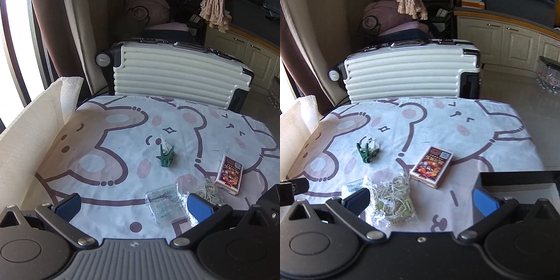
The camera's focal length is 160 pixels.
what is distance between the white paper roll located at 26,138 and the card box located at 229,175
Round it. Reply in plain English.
The white paper roll located at 26,138 and the card box located at 229,175 sit about 44 centimetres from each other.
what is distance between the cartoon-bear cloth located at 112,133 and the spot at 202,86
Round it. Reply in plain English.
The cartoon-bear cloth located at 112,133 and the spot at 202,86 sit about 33 centimetres from each other.
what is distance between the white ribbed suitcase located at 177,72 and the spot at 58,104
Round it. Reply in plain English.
The white ribbed suitcase located at 177,72 and the spot at 58,104 sit about 36 centimetres from each other.
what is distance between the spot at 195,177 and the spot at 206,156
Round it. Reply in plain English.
The spot at 195,177 and the spot at 206,156 sit about 7 centimetres from each other.
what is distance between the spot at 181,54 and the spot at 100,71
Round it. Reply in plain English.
The spot at 181,54 and the spot at 100,71 sit about 27 centimetres from each other.
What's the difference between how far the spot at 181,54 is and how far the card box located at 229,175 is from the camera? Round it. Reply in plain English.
Along the optical axis, the spot at 181,54 is offset behind the card box located at 229,175 by 11 centimetres.
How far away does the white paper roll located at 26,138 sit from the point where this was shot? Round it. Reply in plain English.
The estimated depth of the white paper roll located at 26,138 from the camera is 27 centimetres.
